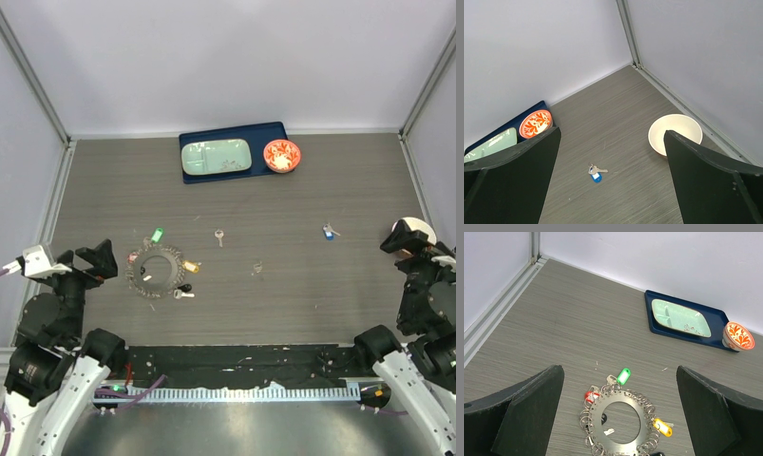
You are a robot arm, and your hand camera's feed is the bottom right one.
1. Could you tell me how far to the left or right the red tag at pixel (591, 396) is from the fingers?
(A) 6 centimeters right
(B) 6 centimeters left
(B)
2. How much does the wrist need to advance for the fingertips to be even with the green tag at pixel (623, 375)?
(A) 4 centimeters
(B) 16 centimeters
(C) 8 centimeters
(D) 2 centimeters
(B)
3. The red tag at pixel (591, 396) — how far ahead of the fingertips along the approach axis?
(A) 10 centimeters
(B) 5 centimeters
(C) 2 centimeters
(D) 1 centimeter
(A)
